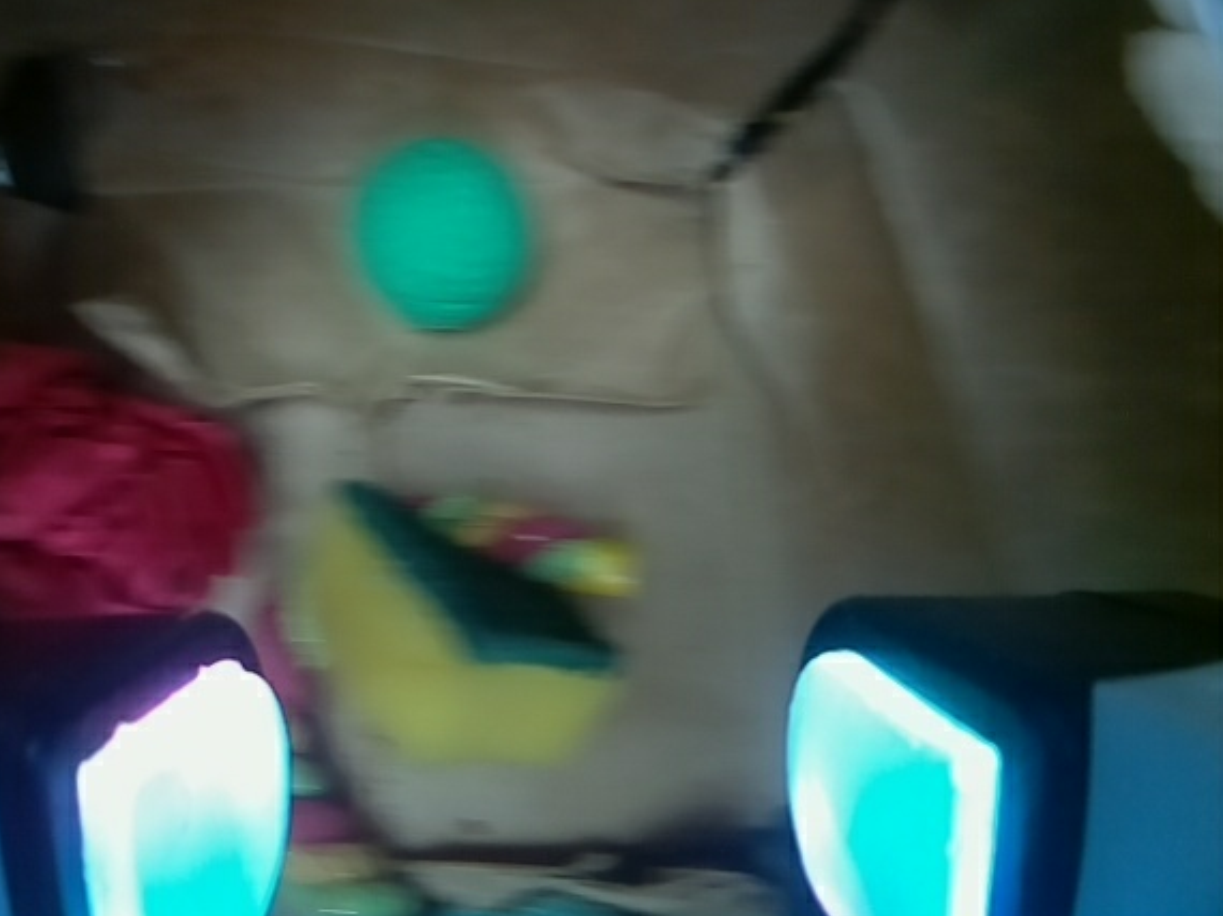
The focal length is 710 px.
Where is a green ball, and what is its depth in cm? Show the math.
Position in the image: (447, 254)
Endpoints: (444, 140), (444, 329)
Size in the image = 329 - 140 = 189 px
Real size ~ 3.9 cm
Distance = focal length * real size / size in the image = 710 * 3.9 / 189 = 14.7 cm
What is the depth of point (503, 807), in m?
0.158
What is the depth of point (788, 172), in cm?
15.2
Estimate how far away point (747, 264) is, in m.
0.171
